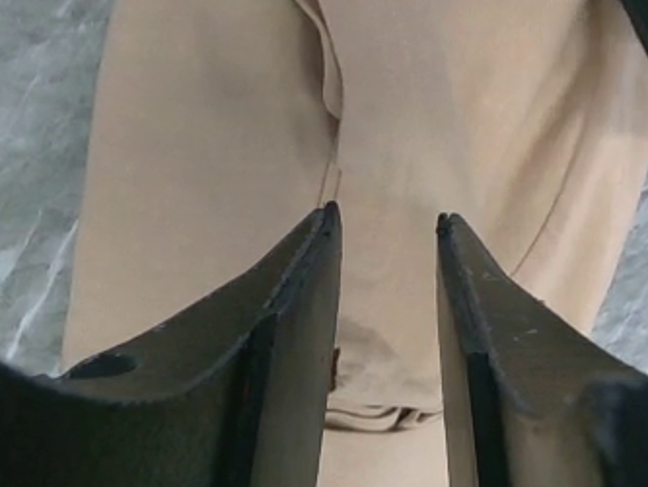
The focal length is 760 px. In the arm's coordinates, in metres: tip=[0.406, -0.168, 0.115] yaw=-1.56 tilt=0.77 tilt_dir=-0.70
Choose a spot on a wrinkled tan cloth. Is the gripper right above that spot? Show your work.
Wrinkled tan cloth: at (366, 20)
Spot straight below the gripper: (223, 105)
Error right in the picture ≈ 0.040 m
Error up in the picture ≈ 0.026 m
Picture right, in the arm's axes = (cos(yaw), sin(yaw)) = (cos(-1.56), sin(-1.56)) = (0.011, -1.000)
Picture up, in the arm's axes = (-sin(yaw), cos(yaw)) = (1.000, 0.011)
Move = error right * picture right + error up * picture up = 0.040 * (0.011, -1.000) + 0.026 * (1.000, 0.011) = (0.026, -0.040) m
Goal = tip + move = (0.406, -0.168) + (0.026, -0.040) = (0.432, -0.208) m
Length of the move = sqrt(0.026^2 + (-0.040)^2) = 0.048 m
Lined up (within 0.02 m)? 0.048 >= 0.02, so no
